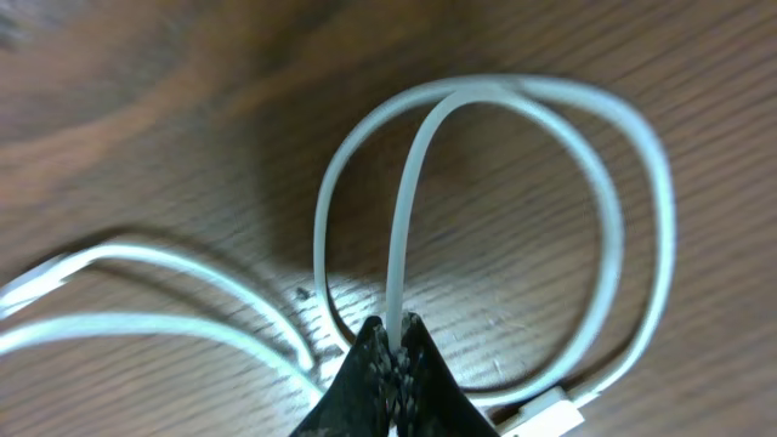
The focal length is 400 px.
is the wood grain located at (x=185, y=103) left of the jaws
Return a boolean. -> true
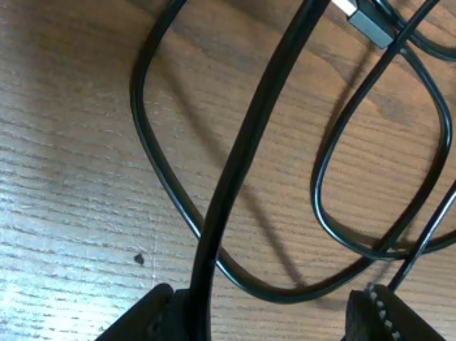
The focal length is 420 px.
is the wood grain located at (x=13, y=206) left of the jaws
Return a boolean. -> true
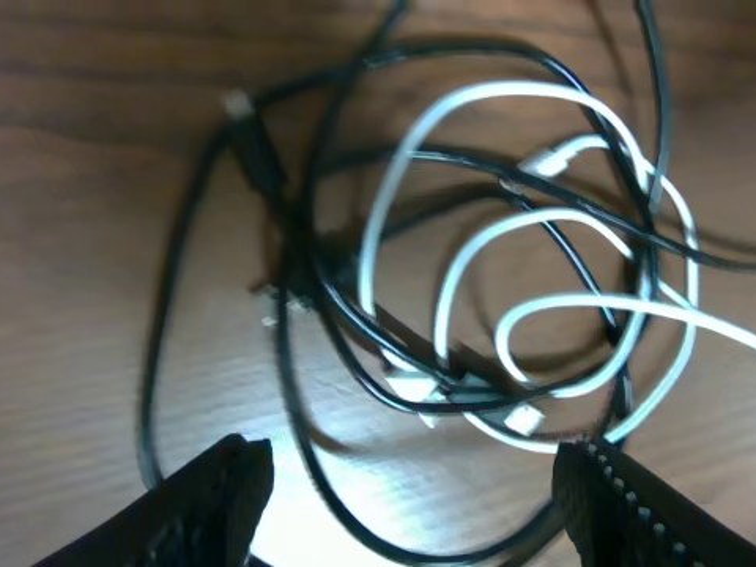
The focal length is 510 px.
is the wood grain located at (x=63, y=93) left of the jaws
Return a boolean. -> true
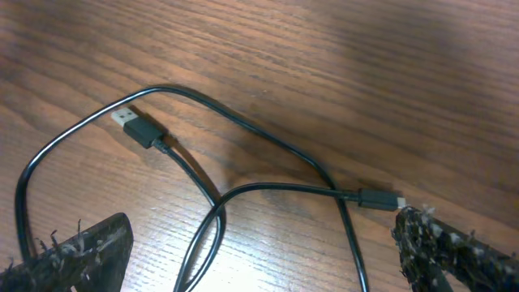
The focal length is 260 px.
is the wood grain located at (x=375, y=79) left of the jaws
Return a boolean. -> false
